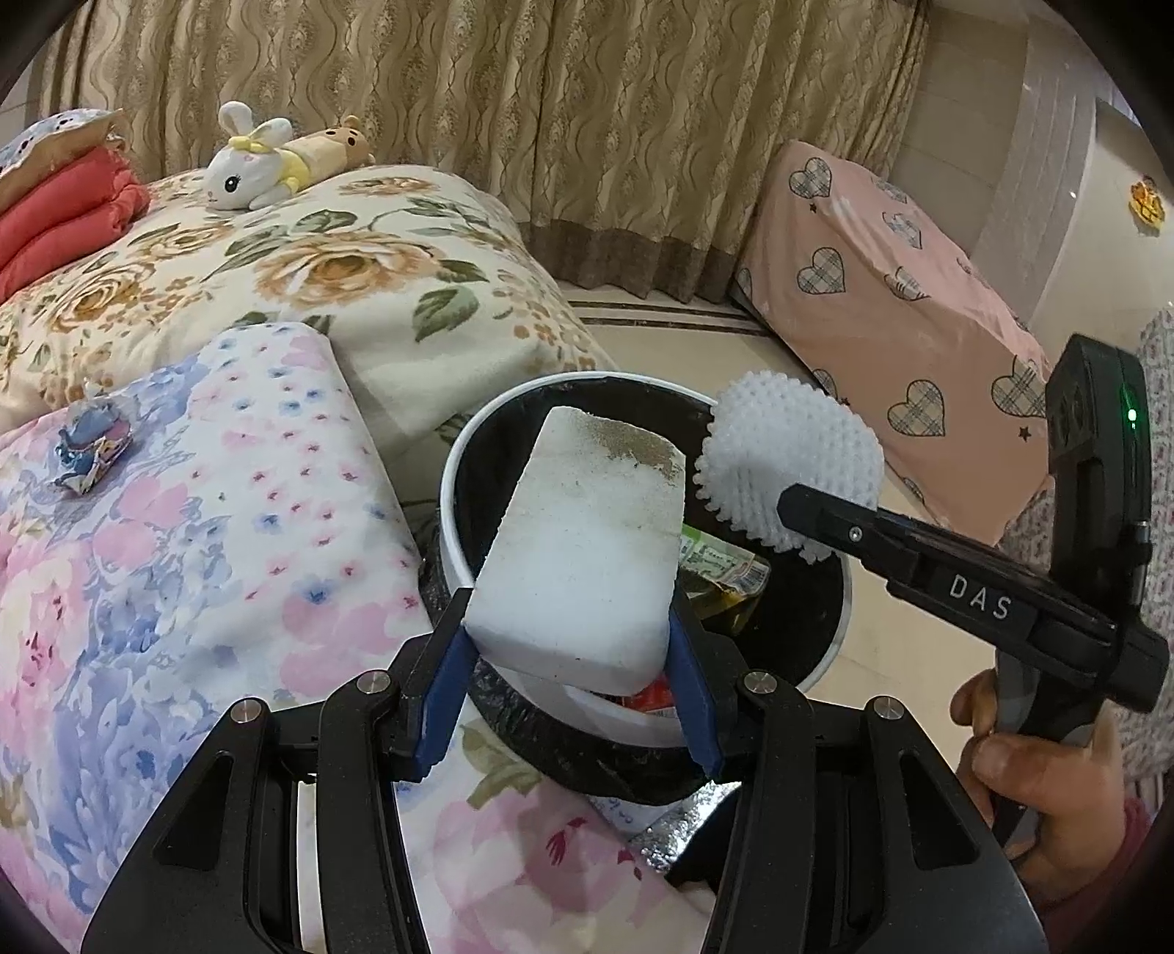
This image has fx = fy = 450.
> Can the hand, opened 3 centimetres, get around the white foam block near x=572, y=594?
No.
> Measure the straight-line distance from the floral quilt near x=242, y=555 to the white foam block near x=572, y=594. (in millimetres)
Somewhere around 169 millimetres.
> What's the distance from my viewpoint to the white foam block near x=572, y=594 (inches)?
Close to 4.0 inches.
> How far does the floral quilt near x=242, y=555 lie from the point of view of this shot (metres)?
0.173 metres from the camera.
